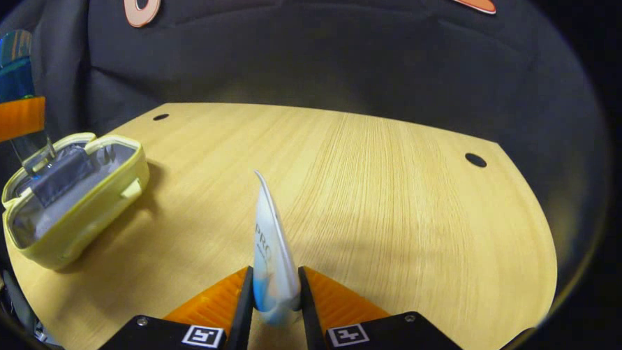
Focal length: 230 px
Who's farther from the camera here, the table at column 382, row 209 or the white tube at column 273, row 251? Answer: the table
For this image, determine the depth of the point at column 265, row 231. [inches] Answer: 4.8 in
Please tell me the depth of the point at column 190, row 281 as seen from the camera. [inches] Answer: 7.2 in
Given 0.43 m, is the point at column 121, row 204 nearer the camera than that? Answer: yes
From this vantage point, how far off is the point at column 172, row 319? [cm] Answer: 6.5 cm
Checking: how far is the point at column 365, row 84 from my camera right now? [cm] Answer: 46.9 cm
